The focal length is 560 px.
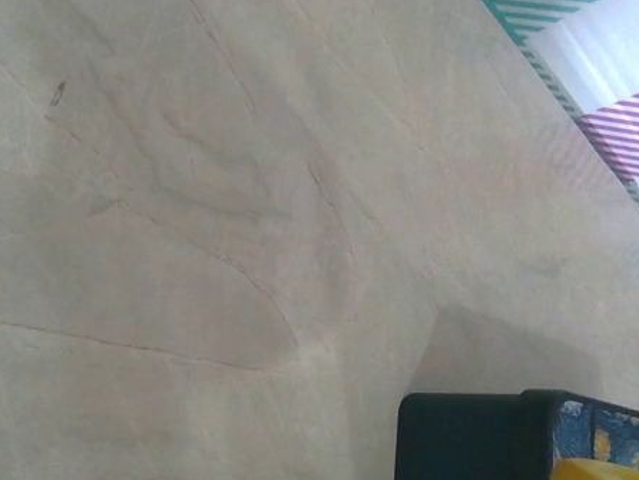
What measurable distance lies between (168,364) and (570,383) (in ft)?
0.951

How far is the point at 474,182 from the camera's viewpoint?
0.353 meters

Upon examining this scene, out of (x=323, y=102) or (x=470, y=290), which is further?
(x=470, y=290)

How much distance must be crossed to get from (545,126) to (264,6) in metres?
0.247

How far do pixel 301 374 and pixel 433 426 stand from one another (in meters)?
0.065

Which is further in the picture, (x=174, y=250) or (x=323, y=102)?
(x=323, y=102)

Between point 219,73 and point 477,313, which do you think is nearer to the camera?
point 219,73

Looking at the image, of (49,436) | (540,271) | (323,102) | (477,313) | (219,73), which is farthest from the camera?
(540,271)

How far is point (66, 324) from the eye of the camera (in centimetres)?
17.7

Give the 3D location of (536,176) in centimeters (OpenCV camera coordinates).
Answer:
(14.7, -4.2, 40.5)

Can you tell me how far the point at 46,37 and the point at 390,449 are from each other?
0.224 meters

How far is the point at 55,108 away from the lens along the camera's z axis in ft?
0.624

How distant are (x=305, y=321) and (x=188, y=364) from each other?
0.060 meters

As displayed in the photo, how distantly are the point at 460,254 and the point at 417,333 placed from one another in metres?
0.062

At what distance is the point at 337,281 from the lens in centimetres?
26.1

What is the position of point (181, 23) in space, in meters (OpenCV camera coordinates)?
(-0.057, -0.090, 0.234)

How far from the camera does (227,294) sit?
22.1 centimetres

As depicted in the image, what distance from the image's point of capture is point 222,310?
218mm

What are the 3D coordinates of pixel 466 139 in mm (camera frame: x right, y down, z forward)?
(88, -60, 357)

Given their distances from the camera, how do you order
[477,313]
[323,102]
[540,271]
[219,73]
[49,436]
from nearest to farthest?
[49,436]
[219,73]
[323,102]
[477,313]
[540,271]

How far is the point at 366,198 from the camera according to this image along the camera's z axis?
0.937 ft

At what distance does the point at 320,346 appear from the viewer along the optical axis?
0.246m

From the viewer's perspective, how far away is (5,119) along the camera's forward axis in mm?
178
